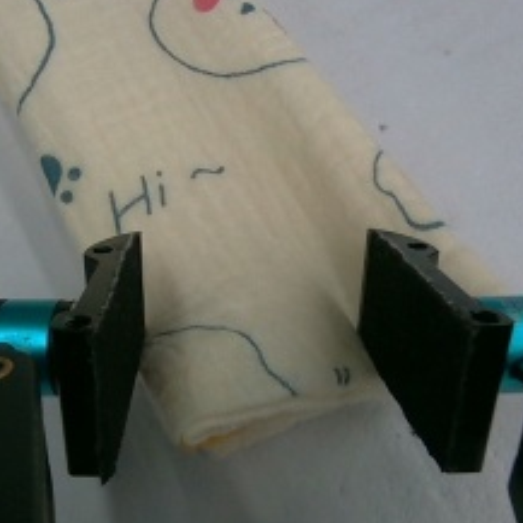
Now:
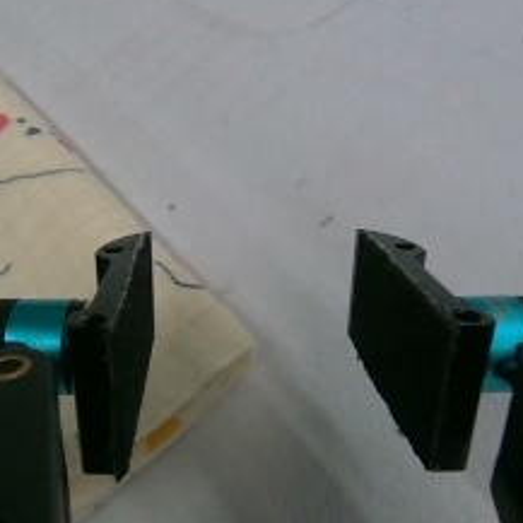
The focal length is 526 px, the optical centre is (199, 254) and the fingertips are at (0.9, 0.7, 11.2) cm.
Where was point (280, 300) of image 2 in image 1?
[508, 248]
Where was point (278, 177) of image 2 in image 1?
[505, 124]
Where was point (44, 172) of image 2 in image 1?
[264, 66]
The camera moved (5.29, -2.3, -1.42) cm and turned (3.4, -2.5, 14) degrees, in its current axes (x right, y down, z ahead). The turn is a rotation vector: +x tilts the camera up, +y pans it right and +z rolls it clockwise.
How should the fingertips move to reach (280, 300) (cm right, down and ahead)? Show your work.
In image 1: (508, 248)
Lens distortion: small
Corrected for the turn = (508, 248) rotated by (-3.4, 2.5, -14) degrees = (531, 200)
Shift in x = 531 - 280 = 251 px
Pixels from centre = 531 - 199 = 332 px
Depth = (focal length × move right - pixels from centre × move ahead) / shift = (526 × 5.29 - 332 × (-1.42)) / 251 = (2782.54 - (-471.44)) / 251 = 3253.98 / 251 = 13.0 cm
Right of the camera = (x - centre x) × depth / focal length = (280 - 199) × 13.0 / 526 = 2.0 cm
Down from the camera = (y - centre y) × depth / focal length = (300 - 254) × 13.0 / 526 = 1.1 cm
Offset = (right, down, depth) - fingertips = (2.0, 1.1, 13.0) - (0.9, 0.7, 11.2) = (1.1, 0.4, 1.8) cm
Between the fingers? maybe
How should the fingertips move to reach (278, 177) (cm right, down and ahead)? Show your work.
In image 1: (505, 124)
Lens distortion: small
Corrected for the turn = (505, 124) rotated by (-3.4, 2.5, -14) degrees = (493, 80)
Shift in x = 493 - 278 = 215 px
Pixels from centre = 493 - 199 = 294 px
Depth = (focal length × move right - pixels from centre × move ahead) / shift = (526 × 5.29 - 294 × (-1.42)) / 215 = (2782.54 - (-417.48)) / 215 = 3200.02 / 215 = 14.9 cm
Right of the camera = (x - centre x) × depth / focal length = (278 - 199) × 14.9 / 526 = 2.2 cm
Down from the camera = (y - centre y) × depth / focal length = (177 - 254) × 14.9 / 526 = -2.2 cm
Offset = (right, down, depth) - fingertips = (2.2, -2.2, 14.9) - (0.9, 0.7, 11.2) = (1.3, -2.9, 3.7) cm
Between the fingers? no
